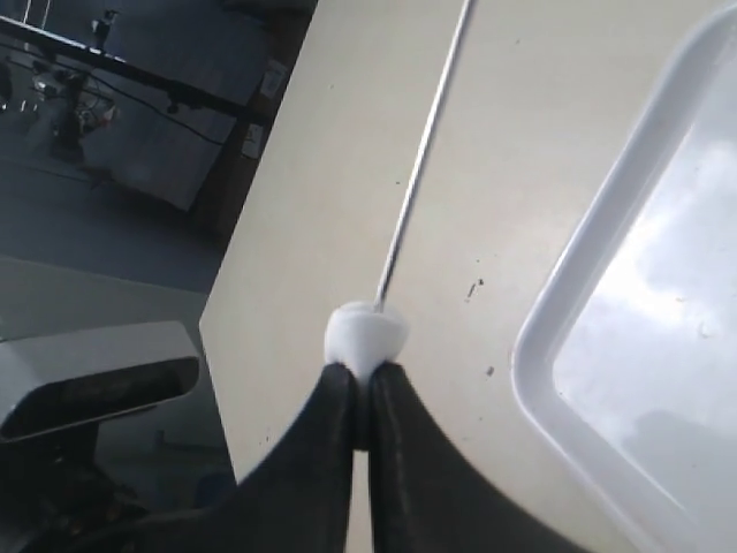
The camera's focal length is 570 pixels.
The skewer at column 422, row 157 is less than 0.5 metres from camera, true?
Yes.

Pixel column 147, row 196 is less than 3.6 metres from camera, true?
Yes.

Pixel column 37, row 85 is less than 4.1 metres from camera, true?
Yes.

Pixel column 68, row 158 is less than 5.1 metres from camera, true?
Yes.

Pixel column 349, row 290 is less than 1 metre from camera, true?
Yes.

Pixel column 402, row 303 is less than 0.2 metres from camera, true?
No.

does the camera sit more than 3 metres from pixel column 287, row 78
No.

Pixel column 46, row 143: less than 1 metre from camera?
No.

